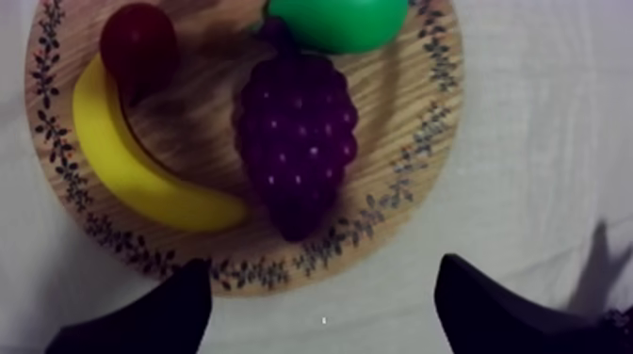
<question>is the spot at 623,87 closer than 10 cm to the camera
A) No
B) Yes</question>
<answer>A</answer>
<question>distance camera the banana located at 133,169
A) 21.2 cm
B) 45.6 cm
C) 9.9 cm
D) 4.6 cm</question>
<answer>A</answer>
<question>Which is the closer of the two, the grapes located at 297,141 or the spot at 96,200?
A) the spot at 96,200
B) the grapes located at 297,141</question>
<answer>B</answer>
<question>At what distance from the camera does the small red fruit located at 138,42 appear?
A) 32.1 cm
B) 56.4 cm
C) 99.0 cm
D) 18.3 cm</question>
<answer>D</answer>
